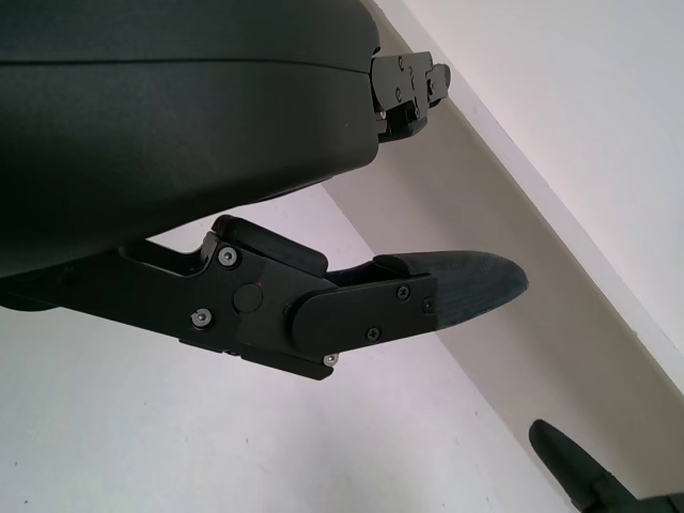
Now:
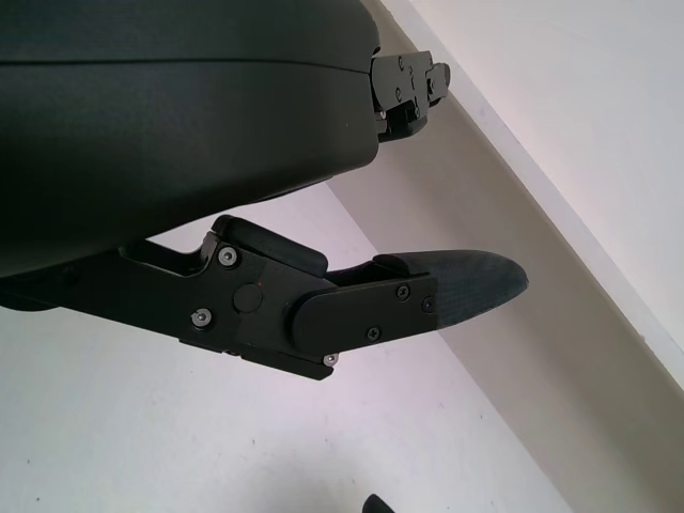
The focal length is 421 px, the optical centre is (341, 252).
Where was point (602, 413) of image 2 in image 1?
[595, 408]
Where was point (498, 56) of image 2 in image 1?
[490, 53]
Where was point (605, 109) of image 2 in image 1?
[596, 106]
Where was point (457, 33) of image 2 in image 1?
[450, 31]
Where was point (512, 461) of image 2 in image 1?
[507, 457]
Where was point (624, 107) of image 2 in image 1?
[615, 104]
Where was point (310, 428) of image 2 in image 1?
[304, 427]
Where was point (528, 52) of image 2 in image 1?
[520, 50]
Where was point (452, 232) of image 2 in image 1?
[446, 230]
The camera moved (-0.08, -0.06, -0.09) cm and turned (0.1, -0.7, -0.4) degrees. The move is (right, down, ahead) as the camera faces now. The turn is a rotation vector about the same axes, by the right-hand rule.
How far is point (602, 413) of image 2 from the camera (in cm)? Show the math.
Match in image 1: (595, 408)
Lens distortion: small
Corrected for the turn = (595, 408) rotated by (-0.1, 0.7, 0.4) degrees = (601, 412)
Disparity in x = 601 - 602 = -1 px, too small to triangulate
Depth ≈ 39.2 cm
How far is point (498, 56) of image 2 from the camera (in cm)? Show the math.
Match in image 1: (490, 53)
Lens distortion: small
Corrected for the turn = (490, 53) rotated by (-0.1, 0.7, 0.4) degrees = (497, 54)
Disparity in y = 54 - 56 = -2 px, too small to triangulate
Depth ≈ 38.9 cm
